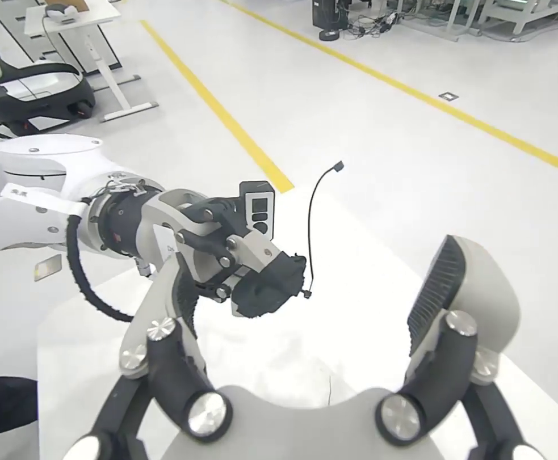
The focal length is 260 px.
If you stretched a string from the spot at x=45, y=172 straight to the spot at x=174, y=84, how long would it be?
1) 3.07 m 2) 6.73 m 3) 4.54 m 4) 9.96 m

1

Not the pixel distance, the real one: how far is the spot at x=348, y=25 from the spot at x=64, y=208?
1) 4.09 m 2) 6.42 m 3) 2.60 m

1

Let me know how far beyond the spot at x=45, y=172 the spot at x=61, y=277 sits along the viewing direction.
1) 0.38 m 2) 0.69 m 3) 1.28 m

3

closest to cam between the spot at x=485, y=216 and the spot at x=348, y=25?
1) the spot at x=348, y=25 2) the spot at x=485, y=216

2

What distance separates the spot at x=182, y=5 from the spot at x=485, y=216?
1) 3.84 m 2) 5.66 m

2

